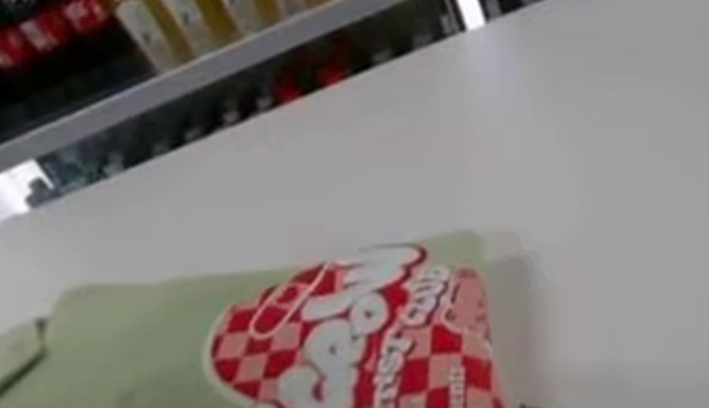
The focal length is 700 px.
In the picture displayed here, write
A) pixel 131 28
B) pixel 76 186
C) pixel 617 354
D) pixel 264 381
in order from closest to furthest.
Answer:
pixel 617 354, pixel 264 381, pixel 131 28, pixel 76 186

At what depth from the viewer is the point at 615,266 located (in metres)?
0.268

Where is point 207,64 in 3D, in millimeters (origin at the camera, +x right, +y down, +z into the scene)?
(-212, -201, 1085)

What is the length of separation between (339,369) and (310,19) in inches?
33.42

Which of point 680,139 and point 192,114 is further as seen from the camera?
point 192,114

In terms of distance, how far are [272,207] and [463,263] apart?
0.179 meters

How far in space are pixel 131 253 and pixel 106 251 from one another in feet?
0.100

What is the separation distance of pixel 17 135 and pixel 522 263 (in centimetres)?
109.1

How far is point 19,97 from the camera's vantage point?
3.838 ft

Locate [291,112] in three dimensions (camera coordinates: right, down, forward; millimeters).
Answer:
(-45, -67, 542)

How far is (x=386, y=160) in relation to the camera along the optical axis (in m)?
0.422

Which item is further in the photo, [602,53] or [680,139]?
[602,53]

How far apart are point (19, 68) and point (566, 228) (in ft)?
3.416

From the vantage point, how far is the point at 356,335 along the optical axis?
26.7cm

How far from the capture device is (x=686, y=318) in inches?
9.11

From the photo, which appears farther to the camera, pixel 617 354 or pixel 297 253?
pixel 297 253

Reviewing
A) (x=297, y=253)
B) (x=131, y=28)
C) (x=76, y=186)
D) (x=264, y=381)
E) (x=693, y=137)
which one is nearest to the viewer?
(x=264, y=381)

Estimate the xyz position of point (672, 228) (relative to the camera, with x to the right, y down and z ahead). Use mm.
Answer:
(129, 9, 271)

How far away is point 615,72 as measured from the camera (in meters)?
0.388

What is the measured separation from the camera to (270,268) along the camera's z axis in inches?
14.89

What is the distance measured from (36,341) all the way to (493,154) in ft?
0.862

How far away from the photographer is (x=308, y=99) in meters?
0.547

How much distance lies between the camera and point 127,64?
1133 mm
